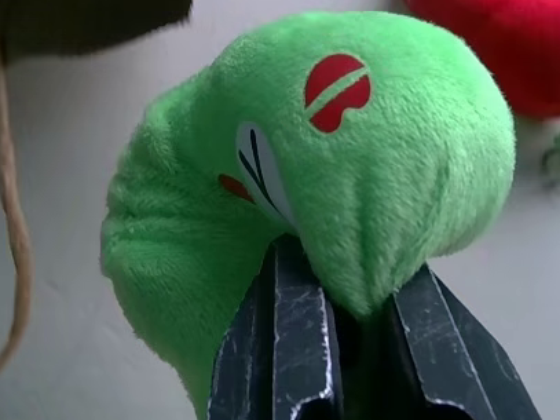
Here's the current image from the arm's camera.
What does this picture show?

A dark gripper with scuffed jaws is holding a fuzzy green plush toy with red and white markings above a pale surface.

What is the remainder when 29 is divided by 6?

Five

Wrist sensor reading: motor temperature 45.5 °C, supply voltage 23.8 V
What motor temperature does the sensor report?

The motor temperature is reported as 45.5 °C.

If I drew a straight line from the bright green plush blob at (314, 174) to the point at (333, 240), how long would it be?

approximately 1.1 centimetres

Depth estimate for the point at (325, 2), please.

approximately 22.2 centimetres

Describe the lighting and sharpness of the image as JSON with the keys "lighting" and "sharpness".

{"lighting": "dim", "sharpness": "slightly soft"}

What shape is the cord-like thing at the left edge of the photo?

Long, thin and curved

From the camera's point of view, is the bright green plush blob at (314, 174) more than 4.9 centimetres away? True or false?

true

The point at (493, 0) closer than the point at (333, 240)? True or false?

false

